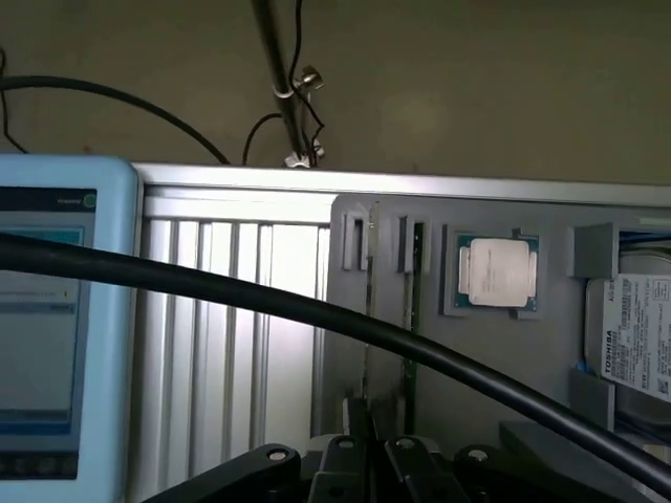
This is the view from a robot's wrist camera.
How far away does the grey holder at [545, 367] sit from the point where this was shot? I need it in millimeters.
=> 270 millimeters.
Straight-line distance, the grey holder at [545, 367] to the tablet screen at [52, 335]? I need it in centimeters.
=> 30.4 centimeters.
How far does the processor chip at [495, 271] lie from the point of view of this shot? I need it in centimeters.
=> 25.6 centimeters.
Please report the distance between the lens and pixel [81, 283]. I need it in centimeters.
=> 23.8 centimeters.
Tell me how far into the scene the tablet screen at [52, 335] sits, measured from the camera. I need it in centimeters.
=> 23.5 centimeters.
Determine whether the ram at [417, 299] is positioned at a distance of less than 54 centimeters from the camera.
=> Yes.
